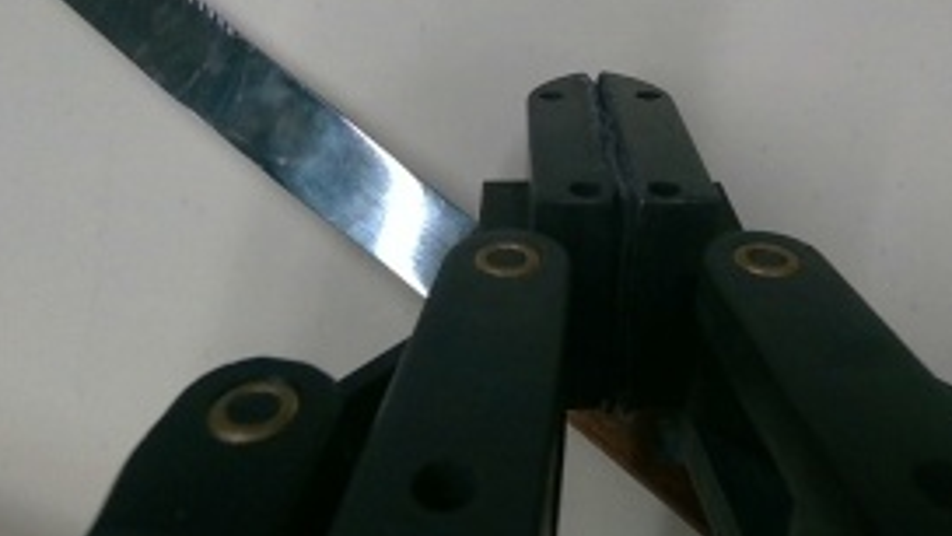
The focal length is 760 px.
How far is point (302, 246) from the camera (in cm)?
11.8
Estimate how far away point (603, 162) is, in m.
0.09
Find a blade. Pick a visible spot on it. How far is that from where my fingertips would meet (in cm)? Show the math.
Where the fingertips would meet: at (610, 185), depth ~ 11.2 cm
Blade: at (218, 75), depth ~ 12.7 cm
Forward = object depth - fingertip depth = 12.7 - 11.2 = 1.5 cm
Right of the fingertips ~ -6.4 cm
Down from the fingertips ~ -1.8 cm
Total distance = sqrt(forward**2 + right**2 + down**2) = sqrt(1.5**2 + (-6.4)**2 + (-1.8)**2) = 6.8 cm
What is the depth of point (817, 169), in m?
0.11
